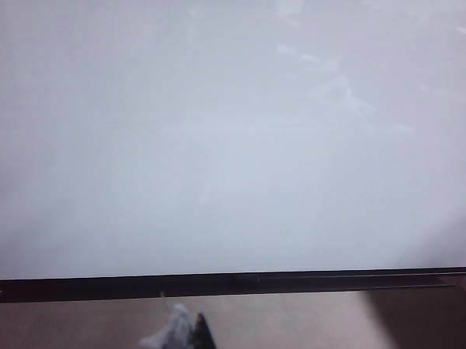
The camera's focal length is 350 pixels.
What is the current distance between the fingertips and the whiteboard at <202, 155>? Answer: roughly 315 mm
